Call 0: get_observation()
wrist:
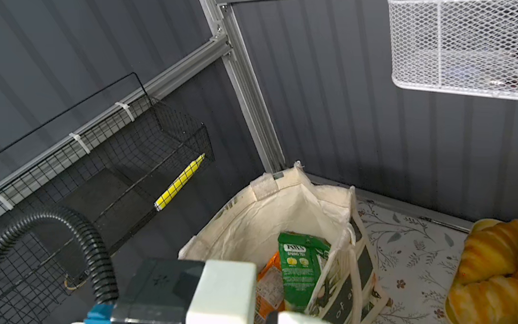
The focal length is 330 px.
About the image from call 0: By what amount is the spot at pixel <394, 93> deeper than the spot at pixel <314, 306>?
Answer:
Estimated 14.3 cm.
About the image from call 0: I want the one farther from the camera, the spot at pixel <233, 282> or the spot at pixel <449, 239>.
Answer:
The spot at pixel <449, 239>, I'd say.
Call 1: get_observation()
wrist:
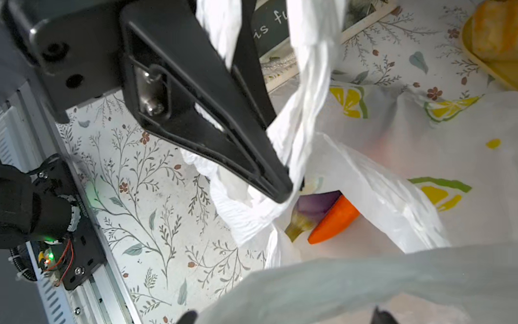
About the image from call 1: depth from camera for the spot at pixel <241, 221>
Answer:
17.2 cm.
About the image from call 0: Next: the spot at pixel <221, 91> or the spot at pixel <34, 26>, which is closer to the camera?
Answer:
The spot at pixel <34, 26> is closer.
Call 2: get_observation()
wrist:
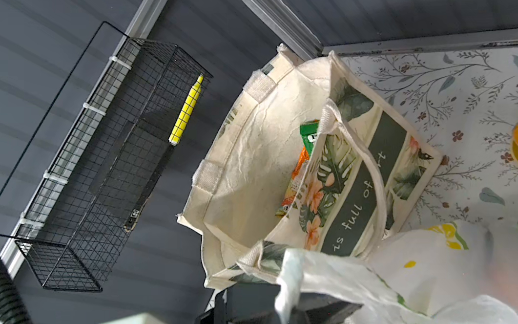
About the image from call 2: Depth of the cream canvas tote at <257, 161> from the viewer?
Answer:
I'd estimate 51.6 cm.
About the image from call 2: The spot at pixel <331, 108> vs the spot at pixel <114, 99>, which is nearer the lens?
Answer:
Pretty sure it's the spot at pixel <331, 108>.
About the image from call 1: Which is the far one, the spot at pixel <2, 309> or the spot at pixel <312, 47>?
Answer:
The spot at pixel <2, 309>, I'd say.
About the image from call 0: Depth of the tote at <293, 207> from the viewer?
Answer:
Roughly 56.1 cm from the viewpoint.
